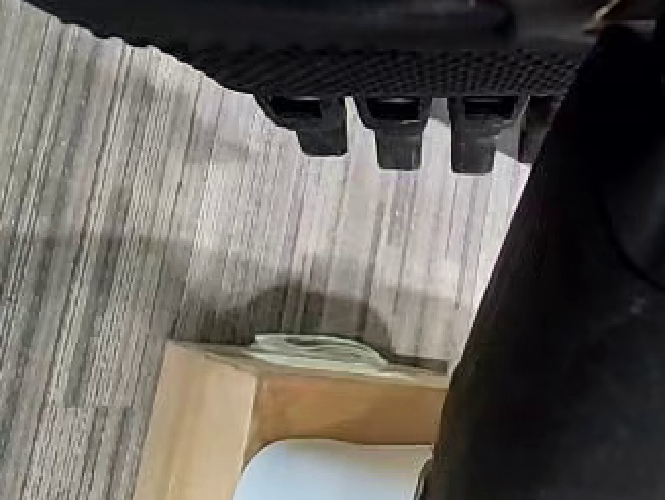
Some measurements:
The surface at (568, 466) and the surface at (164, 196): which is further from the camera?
surface at (164, 196)

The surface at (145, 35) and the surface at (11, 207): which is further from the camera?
surface at (11, 207)

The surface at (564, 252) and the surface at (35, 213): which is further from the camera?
surface at (35, 213)

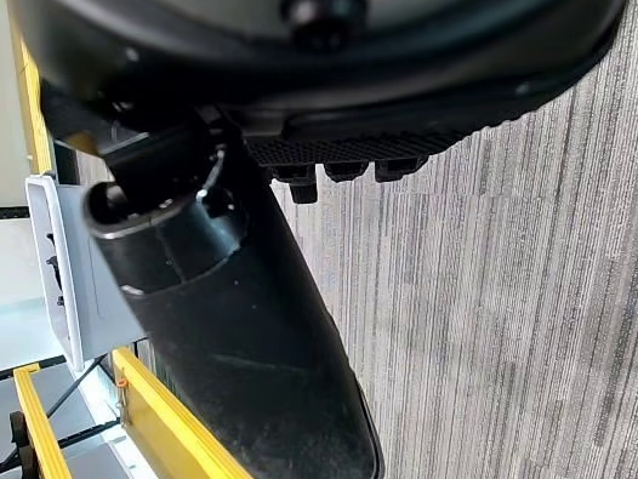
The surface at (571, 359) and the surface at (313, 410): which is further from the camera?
surface at (571, 359)

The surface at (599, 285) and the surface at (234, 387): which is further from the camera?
surface at (599, 285)

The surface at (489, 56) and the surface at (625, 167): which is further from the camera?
surface at (625, 167)

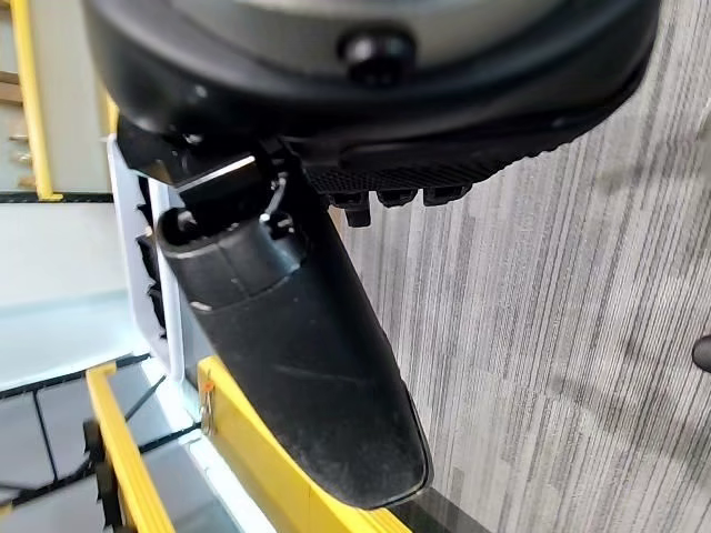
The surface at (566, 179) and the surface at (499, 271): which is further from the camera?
surface at (499, 271)

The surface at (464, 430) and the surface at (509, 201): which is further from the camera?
surface at (464, 430)

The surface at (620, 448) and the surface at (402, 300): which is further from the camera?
surface at (402, 300)

